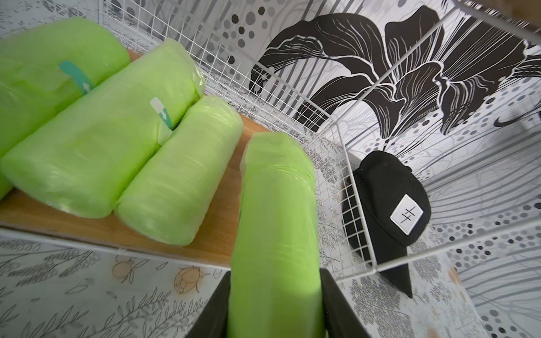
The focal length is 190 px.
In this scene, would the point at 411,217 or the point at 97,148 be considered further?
the point at 411,217

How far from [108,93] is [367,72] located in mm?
388

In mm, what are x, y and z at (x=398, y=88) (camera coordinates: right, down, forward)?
(253, -157, 388)

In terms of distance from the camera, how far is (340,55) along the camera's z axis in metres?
0.331

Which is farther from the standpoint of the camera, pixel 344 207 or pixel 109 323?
pixel 344 207

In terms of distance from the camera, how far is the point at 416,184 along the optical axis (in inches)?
13.07

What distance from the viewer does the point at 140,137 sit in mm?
126

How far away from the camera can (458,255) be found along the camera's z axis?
1.841ft

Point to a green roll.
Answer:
(275, 219)

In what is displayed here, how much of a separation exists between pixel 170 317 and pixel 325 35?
0.381 metres

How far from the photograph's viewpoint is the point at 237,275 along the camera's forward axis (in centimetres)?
7.7

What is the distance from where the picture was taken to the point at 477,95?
16.44 inches

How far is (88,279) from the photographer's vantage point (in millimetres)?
120

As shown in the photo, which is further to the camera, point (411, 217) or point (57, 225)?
point (411, 217)

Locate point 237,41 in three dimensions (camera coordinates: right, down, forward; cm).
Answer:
(-5.9, -19.2, 30.4)

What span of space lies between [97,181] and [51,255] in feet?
0.200

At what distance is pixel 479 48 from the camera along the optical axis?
0.339 metres

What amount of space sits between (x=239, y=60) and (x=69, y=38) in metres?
0.229
